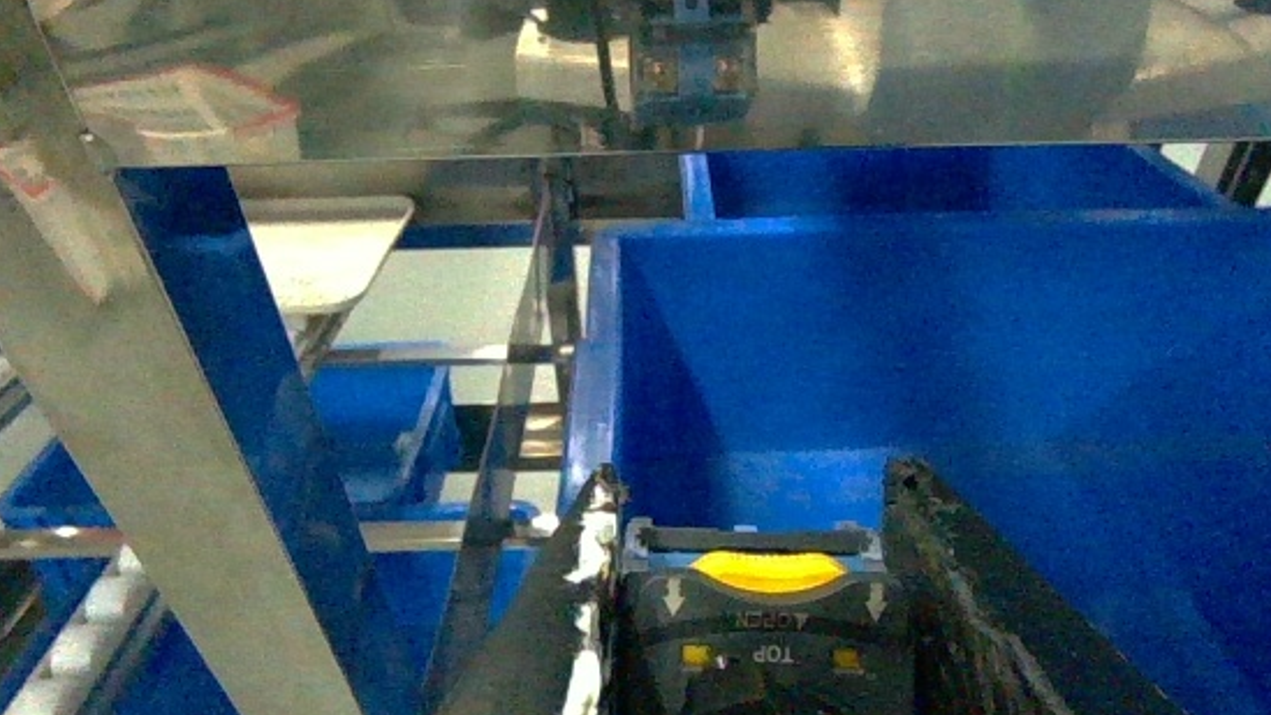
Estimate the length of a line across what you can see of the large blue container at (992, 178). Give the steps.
Actual size ≈ 35.9 cm
Edge pixels: (684, 186), (1188, 173)
Size in the image = √((1188 − 684)² + (186 − 173)²) = 504 px
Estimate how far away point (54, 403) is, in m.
0.188
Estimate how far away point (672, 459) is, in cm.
60.8
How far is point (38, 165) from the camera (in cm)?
15.5
